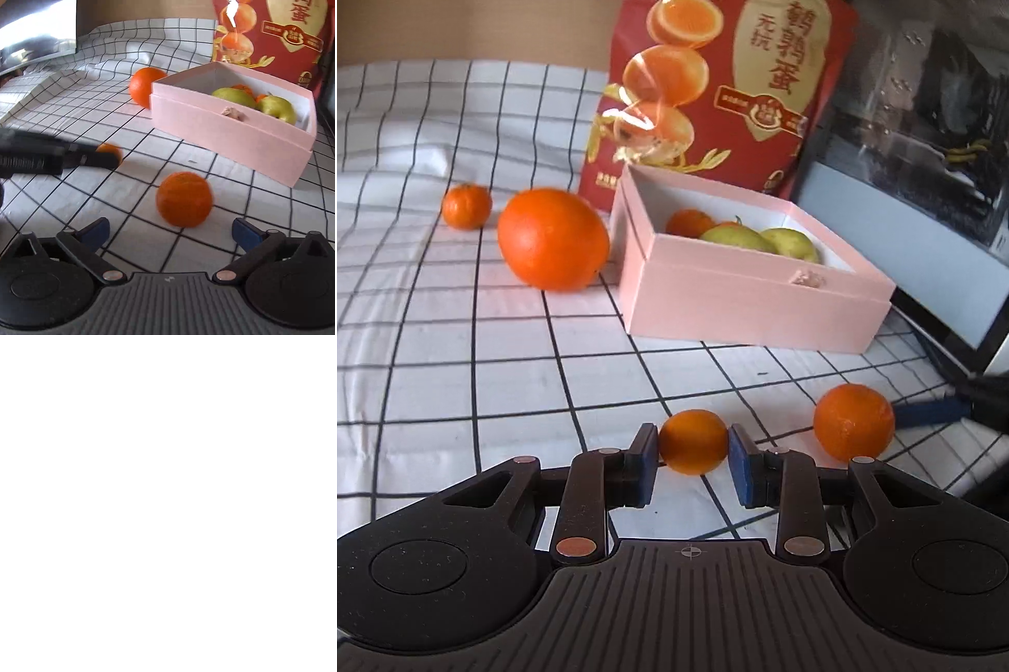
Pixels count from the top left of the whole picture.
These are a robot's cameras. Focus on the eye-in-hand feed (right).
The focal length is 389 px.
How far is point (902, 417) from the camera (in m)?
0.215
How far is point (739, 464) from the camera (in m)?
0.119
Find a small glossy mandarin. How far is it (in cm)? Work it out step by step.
Location: (693, 441)
Endpoints: (693, 409), (693, 475)
Apparent size = 475 − 409 = 66 px
Physical size ≈ 2.6 cm
Depth = focal length × physical size ÷ apparent size = 389 × 2.6 ÷ 66 = 15.3 cm
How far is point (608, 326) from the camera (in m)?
0.244
